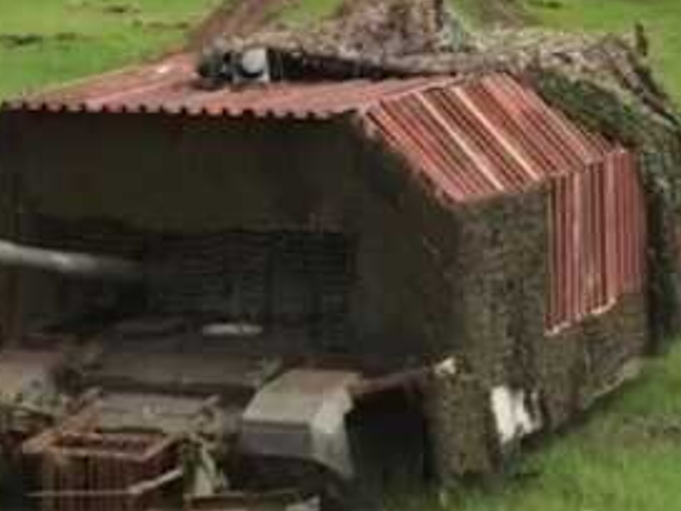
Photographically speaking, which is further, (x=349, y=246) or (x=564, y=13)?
(x=564, y=13)

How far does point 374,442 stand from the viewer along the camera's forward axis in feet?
59.0

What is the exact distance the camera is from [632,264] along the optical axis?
20.7 m

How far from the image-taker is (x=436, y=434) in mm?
17167

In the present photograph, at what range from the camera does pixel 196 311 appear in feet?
63.1

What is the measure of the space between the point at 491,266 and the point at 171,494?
2.88m

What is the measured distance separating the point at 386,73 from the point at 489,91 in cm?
103

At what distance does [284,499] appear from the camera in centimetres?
1683

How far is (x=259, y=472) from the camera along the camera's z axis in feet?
55.8

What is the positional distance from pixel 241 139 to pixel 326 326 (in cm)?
160

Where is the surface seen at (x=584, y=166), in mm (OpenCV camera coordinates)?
(1926, -702, 19621)

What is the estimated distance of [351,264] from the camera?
18.4 meters

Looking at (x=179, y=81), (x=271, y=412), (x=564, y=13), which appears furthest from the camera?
(x=564, y=13)

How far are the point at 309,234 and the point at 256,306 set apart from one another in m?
0.83

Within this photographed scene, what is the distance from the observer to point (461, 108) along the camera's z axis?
61.9 feet

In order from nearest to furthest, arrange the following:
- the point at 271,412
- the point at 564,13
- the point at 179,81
1. the point at 271,412
2. the point at 179,81
3. the point at 564,13

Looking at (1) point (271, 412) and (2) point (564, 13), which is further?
(2) point (564, 13)

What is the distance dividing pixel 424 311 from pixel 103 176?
283 cm

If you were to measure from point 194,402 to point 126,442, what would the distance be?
84 centimetres

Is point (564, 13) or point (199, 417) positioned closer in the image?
point (199, 417)

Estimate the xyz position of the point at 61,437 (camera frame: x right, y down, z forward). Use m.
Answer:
(-1.94, 1.26, 17.09)

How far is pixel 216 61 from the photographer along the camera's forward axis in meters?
20.0

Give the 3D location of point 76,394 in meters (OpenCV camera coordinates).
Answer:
(-1.92, 1.01, 17.87)
